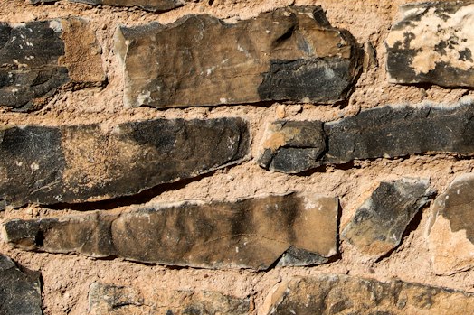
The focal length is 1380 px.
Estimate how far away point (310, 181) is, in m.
1.59
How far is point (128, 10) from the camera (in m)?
1.55
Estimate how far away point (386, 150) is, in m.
1.60
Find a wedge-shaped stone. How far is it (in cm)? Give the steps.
Pixel: (194, 233)
Edge pixels: (9, 236), (335, 230)
Size in pixels = sqrt((335 - 9)**2 + (236 - 230)**2) = 326 px
Real size ~ 37.0 cm
Depth = focal length * real size / size in pixels = 1380 * 37.0 / 326 = 156.6 cm
